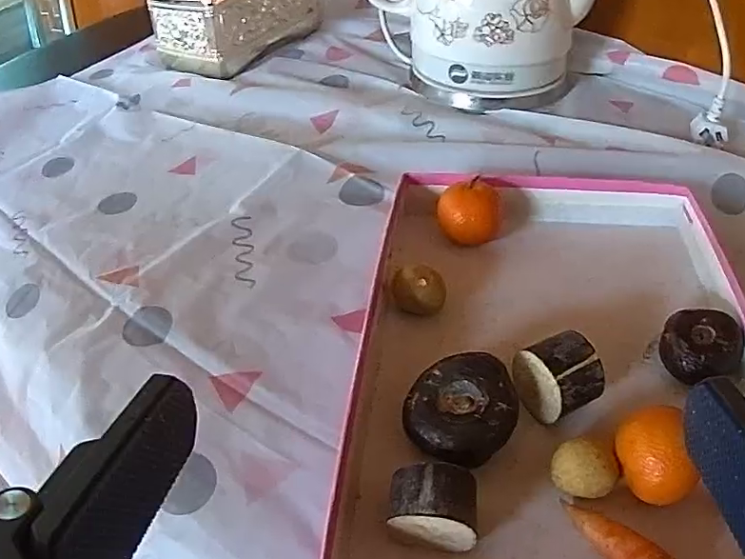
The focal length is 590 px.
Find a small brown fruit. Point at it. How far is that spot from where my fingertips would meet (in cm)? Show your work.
Where the fingertips would meet: at (438, 359), depth ≈ 13.1 cm
Small brown fruit: at (418, 289), depth ≈ 28.8 cm
Ahead = object depth - fingertip depth = 28.8 - 13.1 = 15.7 cm
Right of the fingertips ≈ -1.0 cm
Down from the fingertips ≈ 0.6 cm
Distance = √(ahead² + right² + down²) = √(15.7² + (-1.0)² + 0.6²) = 15.7 cm
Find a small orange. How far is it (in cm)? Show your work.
Position in the image: (468, 212)
Edges: (469, 178), (469, 247)
Size in the image = 247 - 178 = 69 px
True size ≈ 4.0 cm
Depth = focal length · true size / size in the image = 590 · 4.0 / 69 = 34.2 cm
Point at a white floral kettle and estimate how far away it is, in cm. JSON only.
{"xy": [492, 1], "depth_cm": 45.3}
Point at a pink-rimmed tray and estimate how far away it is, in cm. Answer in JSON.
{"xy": [354, 401], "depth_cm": 22.6}
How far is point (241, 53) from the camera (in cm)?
57.6
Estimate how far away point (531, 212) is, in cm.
36.5
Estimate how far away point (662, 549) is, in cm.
17.9
